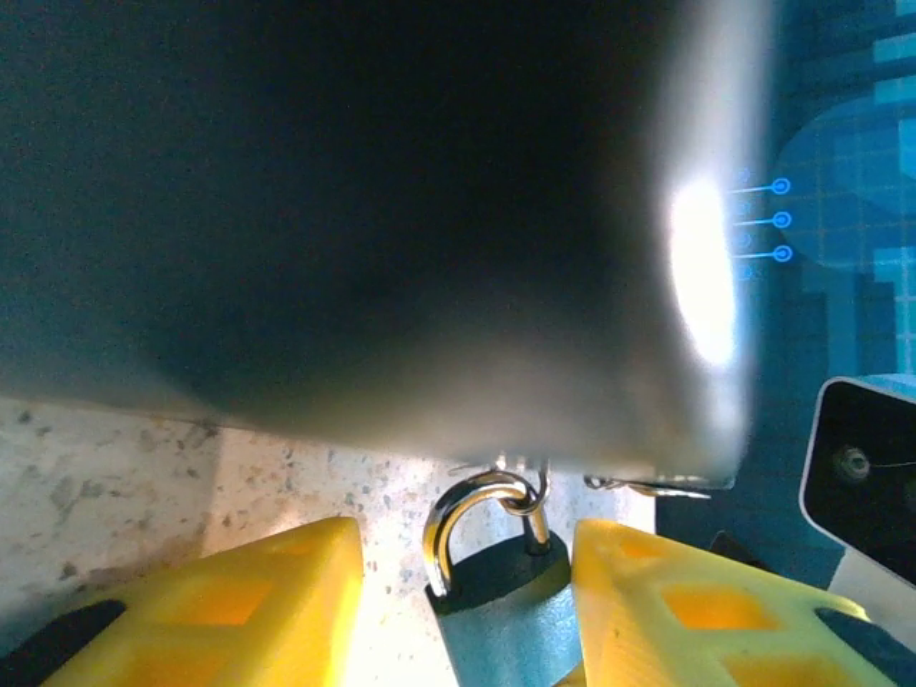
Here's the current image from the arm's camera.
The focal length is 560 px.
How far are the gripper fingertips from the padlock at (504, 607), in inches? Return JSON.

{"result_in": 0.5}

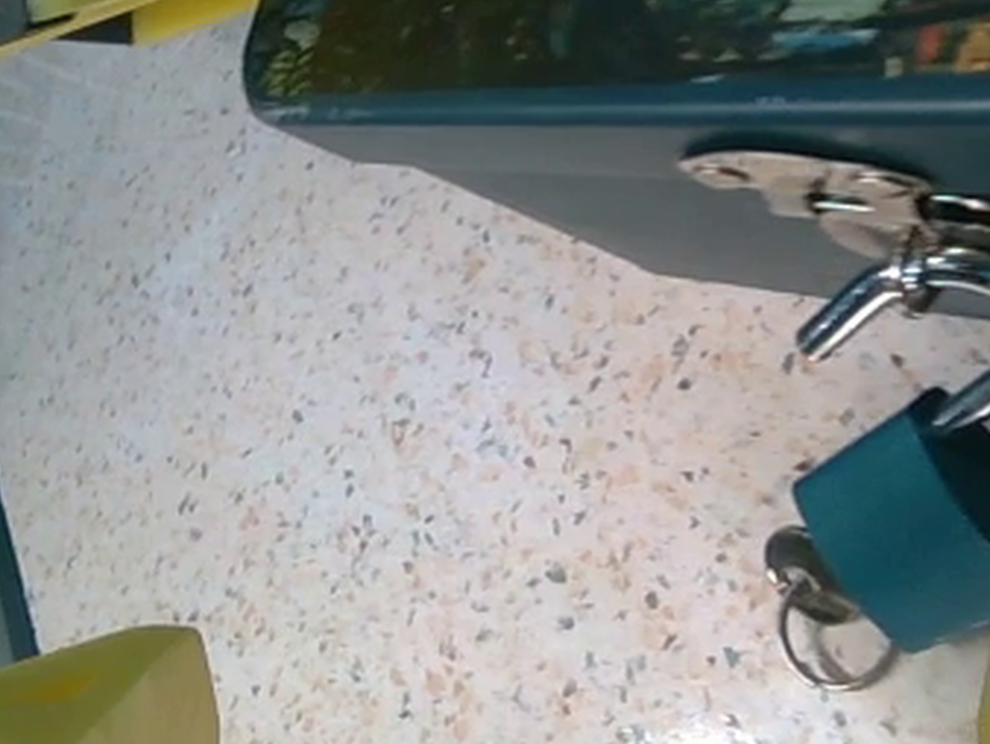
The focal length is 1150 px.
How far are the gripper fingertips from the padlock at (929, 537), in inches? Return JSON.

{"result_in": 1.6}

